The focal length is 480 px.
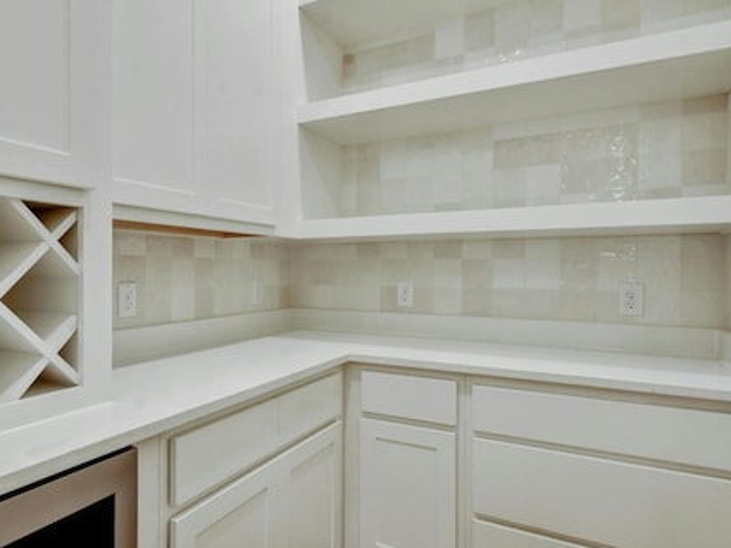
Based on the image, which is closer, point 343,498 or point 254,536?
point 254,536

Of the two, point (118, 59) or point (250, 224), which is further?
point (250, 224)

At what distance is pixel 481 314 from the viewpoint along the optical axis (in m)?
2.18

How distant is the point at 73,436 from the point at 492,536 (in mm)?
1345

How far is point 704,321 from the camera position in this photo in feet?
6.24

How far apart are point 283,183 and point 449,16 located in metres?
1.08

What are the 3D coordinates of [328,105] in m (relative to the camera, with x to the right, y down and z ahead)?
(-0.16, -0.71, 2.00)

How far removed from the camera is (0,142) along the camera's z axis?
773 mm

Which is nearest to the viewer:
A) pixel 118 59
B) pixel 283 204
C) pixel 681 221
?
pixel 118 59

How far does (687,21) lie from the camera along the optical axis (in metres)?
1.90

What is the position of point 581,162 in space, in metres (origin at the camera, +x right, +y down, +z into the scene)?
(0.83, -0.44, 2.05)

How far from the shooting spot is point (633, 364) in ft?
5.68

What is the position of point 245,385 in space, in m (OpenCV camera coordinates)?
(-0.32, 0.29, 1.25)

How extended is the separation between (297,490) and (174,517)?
537 millimetres

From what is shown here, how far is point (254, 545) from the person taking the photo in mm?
1275

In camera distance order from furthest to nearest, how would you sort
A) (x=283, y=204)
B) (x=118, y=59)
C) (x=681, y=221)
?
(x=283, y=204) > (x=681, y=221) > (x=118, y=59)

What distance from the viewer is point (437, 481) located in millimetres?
1695

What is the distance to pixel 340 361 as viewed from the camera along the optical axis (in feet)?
5.63

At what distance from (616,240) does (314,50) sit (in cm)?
149

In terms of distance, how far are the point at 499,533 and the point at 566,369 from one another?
560 mm

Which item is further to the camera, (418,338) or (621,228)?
(418,338)

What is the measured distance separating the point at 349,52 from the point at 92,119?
1739 millimetres

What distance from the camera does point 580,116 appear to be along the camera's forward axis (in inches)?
80.3
